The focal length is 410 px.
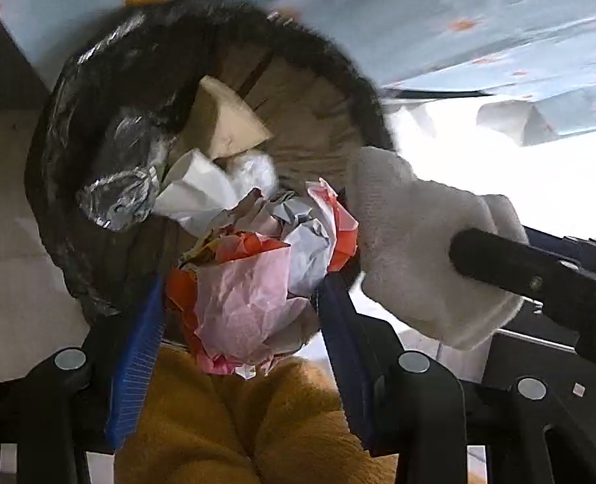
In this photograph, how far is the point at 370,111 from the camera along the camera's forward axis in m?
0.29

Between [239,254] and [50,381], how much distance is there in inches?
2.20

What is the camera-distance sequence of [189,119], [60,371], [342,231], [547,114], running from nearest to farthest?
1. [60,371]
2. [342,231]
3. [189,119]
4. [547,114]

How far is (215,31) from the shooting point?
9.89 inches

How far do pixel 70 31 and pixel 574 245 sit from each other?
296mm

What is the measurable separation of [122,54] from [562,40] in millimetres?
337

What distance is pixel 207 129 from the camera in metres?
0.32

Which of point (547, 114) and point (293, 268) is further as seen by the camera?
point (547, 114)

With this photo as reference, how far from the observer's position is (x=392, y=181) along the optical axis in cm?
16.0

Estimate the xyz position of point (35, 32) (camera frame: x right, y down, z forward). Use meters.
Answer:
(-0.149, -0.117, 0.178)

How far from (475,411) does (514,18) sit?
26.4 cm

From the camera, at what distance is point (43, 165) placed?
192 millimetres

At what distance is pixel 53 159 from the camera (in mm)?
195

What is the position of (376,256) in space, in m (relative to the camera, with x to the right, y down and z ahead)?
(0.029, 0.006, 0.154)

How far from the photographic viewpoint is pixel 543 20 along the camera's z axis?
0.729 ft

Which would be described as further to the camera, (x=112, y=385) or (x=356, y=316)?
(x=356, y=316)

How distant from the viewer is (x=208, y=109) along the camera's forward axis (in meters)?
0.31

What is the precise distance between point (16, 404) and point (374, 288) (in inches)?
4.89

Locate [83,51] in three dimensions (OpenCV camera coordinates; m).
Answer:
(-0.119, -0.105, 0.189)

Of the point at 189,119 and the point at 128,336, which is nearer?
the point at 128,336

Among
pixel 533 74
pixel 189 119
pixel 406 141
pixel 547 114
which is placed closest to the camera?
pixel 189 119

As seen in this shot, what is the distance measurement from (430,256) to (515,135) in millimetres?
822

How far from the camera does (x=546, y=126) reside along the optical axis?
687 mm
